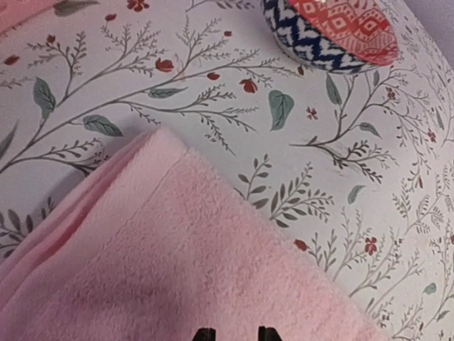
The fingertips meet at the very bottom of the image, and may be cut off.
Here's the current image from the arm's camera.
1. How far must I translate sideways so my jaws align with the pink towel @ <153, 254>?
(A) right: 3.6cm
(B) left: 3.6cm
B
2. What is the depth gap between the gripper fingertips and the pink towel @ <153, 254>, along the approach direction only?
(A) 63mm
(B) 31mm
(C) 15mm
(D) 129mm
B
